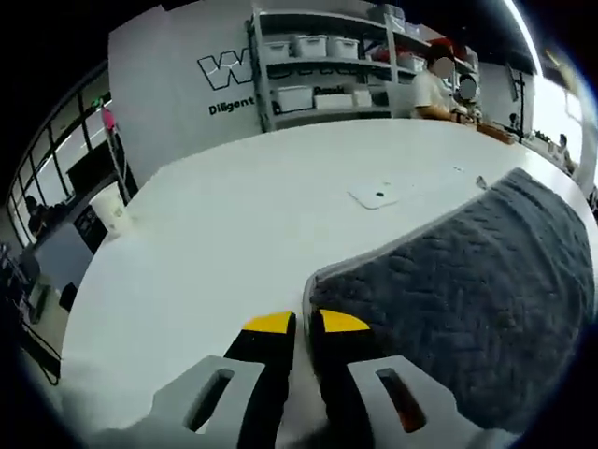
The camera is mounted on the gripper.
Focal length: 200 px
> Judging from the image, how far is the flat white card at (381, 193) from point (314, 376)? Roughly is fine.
roughly 221 millimeters
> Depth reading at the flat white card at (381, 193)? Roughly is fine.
The flat white card at (381, 193) sits about 242 millimeters away.
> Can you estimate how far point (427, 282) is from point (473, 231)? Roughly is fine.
They're about 101 millimeters apart.
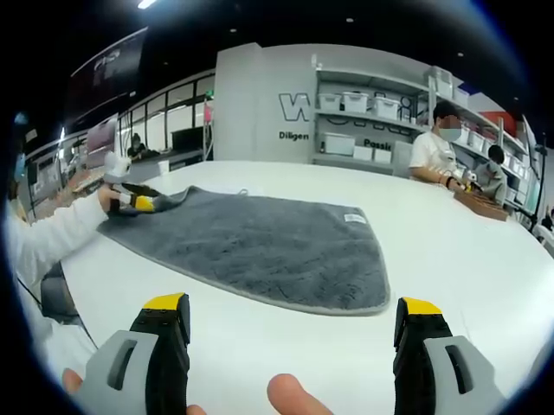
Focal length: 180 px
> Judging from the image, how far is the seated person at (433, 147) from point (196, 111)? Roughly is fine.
roughly 4254 millimeters
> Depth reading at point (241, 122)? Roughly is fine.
Point (241, 122) sits about 2626 millimeters away.
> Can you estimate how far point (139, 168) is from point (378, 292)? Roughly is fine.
They're about 2843 millimeters apart.
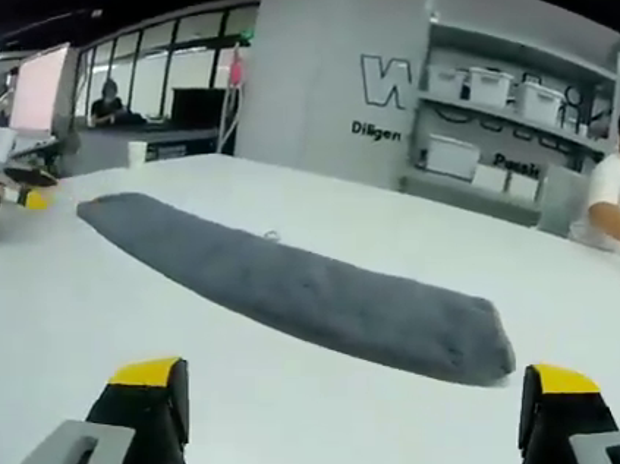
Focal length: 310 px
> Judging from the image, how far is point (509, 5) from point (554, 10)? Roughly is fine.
roughly 469 millimeters
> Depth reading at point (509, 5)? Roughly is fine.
Point (509, 5) sits about 1753 millimeters away.
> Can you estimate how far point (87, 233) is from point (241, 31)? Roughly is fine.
They're about 3926 millimeters apart.
